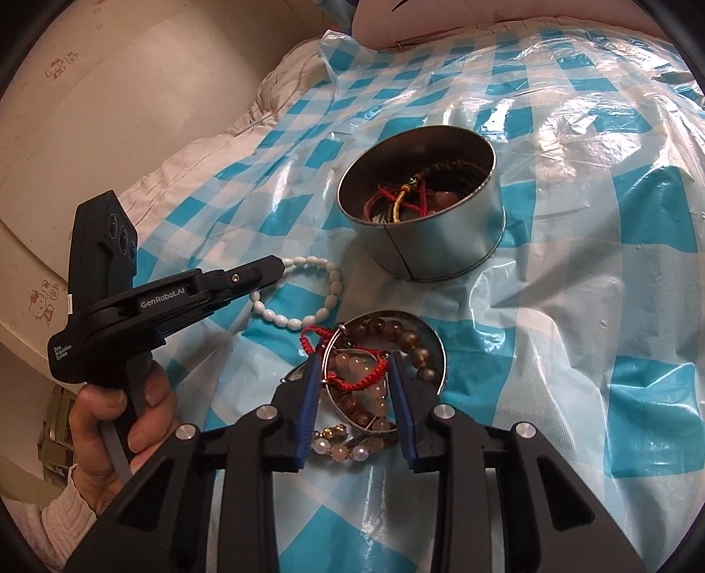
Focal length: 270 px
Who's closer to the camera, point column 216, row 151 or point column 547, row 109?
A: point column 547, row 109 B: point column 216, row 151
A
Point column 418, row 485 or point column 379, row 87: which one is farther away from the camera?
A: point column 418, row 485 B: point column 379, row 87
B
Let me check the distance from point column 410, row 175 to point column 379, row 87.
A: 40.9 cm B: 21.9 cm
A
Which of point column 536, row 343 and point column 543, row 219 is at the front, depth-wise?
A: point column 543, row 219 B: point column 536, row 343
B
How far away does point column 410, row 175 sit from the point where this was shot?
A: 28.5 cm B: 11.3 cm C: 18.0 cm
C
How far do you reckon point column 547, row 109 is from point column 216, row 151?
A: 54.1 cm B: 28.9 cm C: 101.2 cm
A
